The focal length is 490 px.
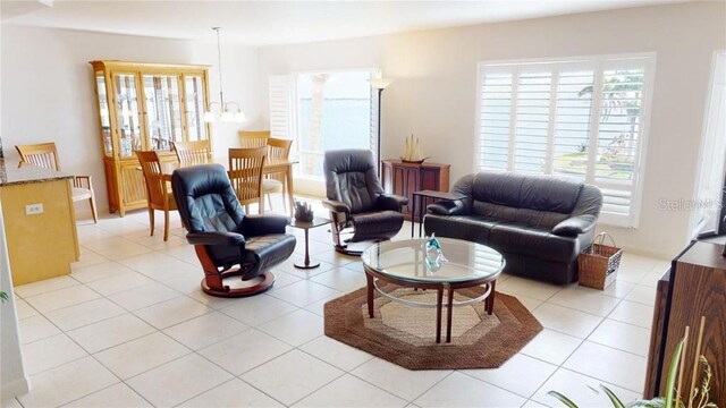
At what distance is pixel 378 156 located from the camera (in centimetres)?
688

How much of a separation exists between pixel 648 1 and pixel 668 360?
12.7 ft

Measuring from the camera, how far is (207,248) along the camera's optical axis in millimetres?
3906

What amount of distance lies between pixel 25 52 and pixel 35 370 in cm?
455

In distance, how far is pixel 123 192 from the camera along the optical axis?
656 centimetres

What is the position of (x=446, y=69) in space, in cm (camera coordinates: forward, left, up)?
(610, -103, 166)

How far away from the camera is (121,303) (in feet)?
12.8

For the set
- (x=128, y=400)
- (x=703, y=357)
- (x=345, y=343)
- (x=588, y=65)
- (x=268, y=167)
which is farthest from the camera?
(x=268, y=167)

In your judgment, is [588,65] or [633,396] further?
[588,65]

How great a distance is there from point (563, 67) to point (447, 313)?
326cm

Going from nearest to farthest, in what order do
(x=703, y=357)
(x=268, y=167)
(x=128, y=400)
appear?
(x=703, y=357), (x=128, y=400), (x=268, y=167)

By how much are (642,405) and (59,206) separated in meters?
4.66

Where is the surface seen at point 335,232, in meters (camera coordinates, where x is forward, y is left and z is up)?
(5.15, 0.29, -0.30)

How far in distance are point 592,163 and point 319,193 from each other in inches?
166

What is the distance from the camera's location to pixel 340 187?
17.6ft

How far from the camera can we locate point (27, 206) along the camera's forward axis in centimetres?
425

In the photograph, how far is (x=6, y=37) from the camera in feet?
18.7

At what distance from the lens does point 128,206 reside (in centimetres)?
663

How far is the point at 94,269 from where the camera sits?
15.3ft

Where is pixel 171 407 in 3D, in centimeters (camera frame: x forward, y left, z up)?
(257, 100, -106)

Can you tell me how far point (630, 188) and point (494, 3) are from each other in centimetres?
229

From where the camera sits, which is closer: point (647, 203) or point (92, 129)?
point (647, 203)

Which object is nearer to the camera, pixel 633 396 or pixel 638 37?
pixel 633 396
